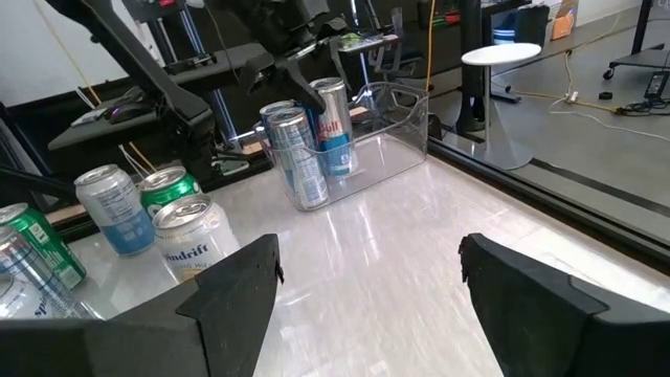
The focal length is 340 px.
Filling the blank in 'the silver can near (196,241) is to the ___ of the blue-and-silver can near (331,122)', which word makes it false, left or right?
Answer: Right.
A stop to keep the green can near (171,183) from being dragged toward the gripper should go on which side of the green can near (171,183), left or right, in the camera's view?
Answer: Right.
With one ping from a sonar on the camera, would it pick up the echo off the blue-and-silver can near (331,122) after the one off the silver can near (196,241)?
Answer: Yes.
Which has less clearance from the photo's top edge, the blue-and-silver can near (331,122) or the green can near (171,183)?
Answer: The blue-and-silver can.
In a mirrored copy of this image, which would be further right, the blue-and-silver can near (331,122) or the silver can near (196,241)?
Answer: The silver can.
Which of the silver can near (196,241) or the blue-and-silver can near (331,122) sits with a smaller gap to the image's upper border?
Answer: The blue-and-silver can.
